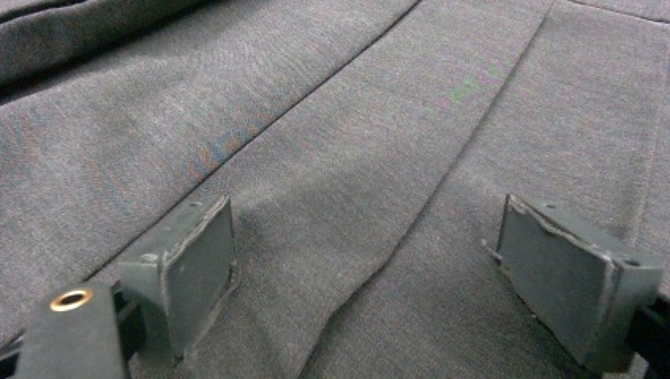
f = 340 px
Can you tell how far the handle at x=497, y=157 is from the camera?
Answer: There isn't a handle in this view.
